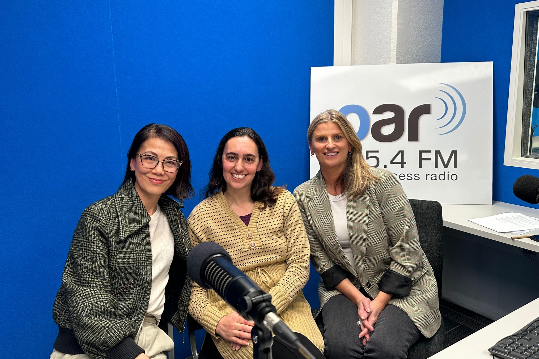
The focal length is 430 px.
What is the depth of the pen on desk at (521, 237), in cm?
226.6
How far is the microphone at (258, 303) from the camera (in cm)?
83.1
